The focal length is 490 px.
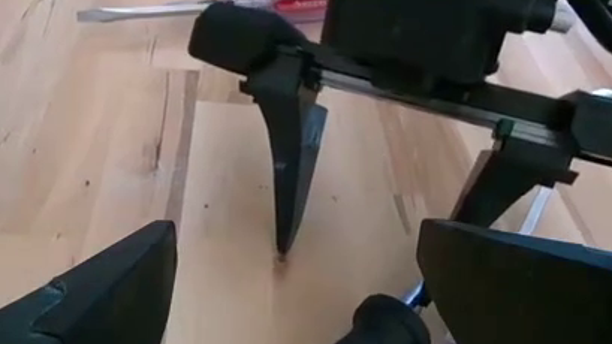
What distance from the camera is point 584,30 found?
0.453 metres

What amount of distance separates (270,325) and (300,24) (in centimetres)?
24.6

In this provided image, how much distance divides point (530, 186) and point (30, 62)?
0.293 m

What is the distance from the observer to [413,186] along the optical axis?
0.941 ft

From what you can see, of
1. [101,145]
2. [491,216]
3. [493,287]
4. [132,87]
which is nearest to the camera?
[493,287]

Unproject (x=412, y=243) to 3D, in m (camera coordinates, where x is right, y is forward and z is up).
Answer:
(0.054, 0.259, -0.037)

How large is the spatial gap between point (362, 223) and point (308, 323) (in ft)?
0.216

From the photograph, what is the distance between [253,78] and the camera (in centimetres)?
20.4

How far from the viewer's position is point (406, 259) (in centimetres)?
25.1

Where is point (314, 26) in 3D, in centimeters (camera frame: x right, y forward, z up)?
(0.6, 38.0, 11.5)

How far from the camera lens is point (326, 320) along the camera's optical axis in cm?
22.0

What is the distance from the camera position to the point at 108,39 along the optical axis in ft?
1.073

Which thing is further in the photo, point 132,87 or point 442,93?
point 132,87

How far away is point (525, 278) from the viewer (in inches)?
3.01

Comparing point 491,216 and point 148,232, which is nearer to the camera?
point 148,232

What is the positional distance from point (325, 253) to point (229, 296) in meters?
0.053

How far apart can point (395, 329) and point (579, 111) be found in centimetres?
10.3

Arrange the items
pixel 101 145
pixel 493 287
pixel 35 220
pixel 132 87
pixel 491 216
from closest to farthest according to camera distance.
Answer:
pixel 493 287 < pixel 491 216 < pixel 35 220 < pixel 101 145 < pixel 132 87

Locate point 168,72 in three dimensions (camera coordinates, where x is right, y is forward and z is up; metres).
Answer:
(-0.092, 0.315, 0.066)

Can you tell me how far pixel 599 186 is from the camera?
316mm

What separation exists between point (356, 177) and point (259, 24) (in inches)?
4.57

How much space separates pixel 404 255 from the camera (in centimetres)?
25.3

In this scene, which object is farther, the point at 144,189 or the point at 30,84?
the point at 30,84
